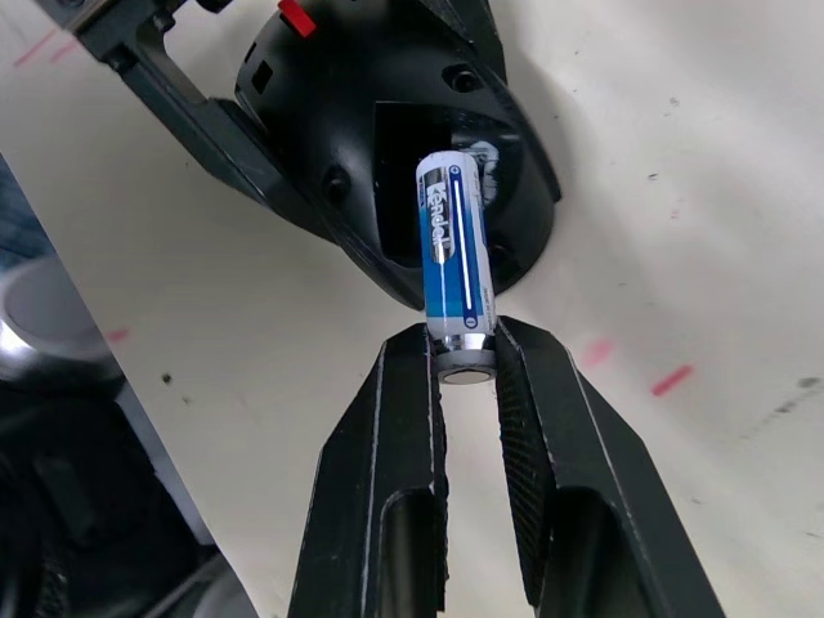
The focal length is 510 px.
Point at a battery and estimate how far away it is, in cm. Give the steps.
Pixel: (455, 265)
Edges: (423, 269), (488, 263)
Apparent span = sqrt((488 - 423)^2 + (269 - 263)^2) = 65 px
Real span: about 1.3 cm
Distance = focal length * real span / apparent span = 510 * 1.3 / 65 = 10.2 cm
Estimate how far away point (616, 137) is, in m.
0.147
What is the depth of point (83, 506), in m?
0.278
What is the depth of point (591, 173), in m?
0.148
